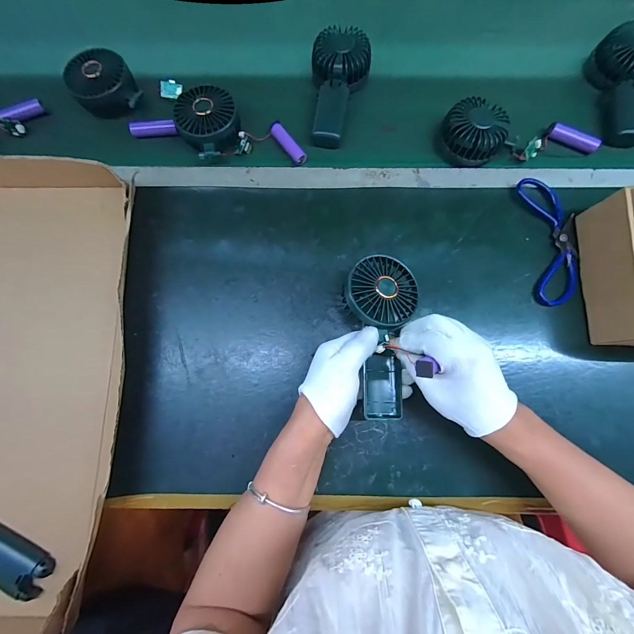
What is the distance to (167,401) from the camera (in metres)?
0.372

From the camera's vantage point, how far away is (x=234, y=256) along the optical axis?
40.3 cm

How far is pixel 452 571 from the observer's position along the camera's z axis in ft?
0.673

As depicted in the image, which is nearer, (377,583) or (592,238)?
(377,583)

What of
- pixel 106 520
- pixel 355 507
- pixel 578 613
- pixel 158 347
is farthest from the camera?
pixel 106 520

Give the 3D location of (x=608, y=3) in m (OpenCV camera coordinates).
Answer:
(0.490, -0.528, 0.510)

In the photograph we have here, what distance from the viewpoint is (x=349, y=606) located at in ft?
0.632

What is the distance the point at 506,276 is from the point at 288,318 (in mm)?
289

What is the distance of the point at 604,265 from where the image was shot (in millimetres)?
351

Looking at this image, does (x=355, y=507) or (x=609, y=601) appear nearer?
(x=609, y=601)

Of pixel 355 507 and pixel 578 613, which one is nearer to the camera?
pixel 578 613

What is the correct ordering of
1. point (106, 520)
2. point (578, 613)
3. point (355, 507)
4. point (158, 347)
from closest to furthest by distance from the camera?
point (578, 613)
point (355, 507)
point (158, 347)
point (106, 520)

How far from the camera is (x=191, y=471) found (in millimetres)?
362

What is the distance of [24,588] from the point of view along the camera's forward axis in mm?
315

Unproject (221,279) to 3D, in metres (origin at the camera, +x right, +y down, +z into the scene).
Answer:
(-0.126, -0.049, 0.398)

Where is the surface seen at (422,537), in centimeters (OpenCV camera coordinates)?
(8.2, 17.1, 23.6)

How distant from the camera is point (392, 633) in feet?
0.582

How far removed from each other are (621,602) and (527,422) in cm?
12.4

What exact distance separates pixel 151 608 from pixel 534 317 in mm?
677

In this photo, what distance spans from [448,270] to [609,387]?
0.772 feet

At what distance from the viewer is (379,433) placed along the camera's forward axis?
1.184ft

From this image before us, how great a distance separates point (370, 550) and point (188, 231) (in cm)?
40.7

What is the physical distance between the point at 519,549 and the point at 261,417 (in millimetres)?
263
